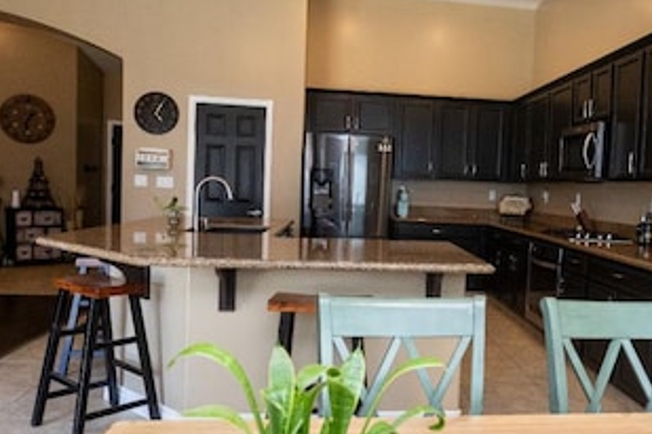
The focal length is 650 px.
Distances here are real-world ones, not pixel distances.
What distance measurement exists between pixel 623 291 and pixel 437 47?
3.94 metres

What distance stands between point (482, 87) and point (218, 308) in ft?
15.2

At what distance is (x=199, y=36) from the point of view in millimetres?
5980

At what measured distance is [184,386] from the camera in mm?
3284

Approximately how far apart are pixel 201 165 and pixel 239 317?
307cm

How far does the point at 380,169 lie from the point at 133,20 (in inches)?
97.7

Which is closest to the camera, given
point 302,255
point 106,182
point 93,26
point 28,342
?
point 302,255

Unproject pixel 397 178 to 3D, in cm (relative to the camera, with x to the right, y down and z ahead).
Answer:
(75, -39, 658)

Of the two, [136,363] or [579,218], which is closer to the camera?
[136,363]

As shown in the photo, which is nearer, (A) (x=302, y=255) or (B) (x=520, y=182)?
(A) (x=302, y=255)

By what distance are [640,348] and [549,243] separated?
1.38 m

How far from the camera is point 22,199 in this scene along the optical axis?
8895 millimetres

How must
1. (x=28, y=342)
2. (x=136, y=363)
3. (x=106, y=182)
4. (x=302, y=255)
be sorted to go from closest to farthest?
(x=302, y=255), (x=136, y=363), (x=28, y=342), (x=106, y=182)

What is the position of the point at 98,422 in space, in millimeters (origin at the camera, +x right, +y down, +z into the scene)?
(-1085, 1010, 3403)

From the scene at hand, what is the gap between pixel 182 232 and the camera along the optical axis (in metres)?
3.84

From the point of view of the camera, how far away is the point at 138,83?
5992mm

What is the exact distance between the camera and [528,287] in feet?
17.0

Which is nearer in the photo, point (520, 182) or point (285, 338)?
point (285, 338)

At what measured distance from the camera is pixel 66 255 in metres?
8.91

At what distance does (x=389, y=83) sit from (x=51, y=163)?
4774 millimetres

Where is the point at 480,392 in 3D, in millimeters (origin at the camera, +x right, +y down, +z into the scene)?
(375, 426, 1526)

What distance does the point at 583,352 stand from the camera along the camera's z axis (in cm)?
420

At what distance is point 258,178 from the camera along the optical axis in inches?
239
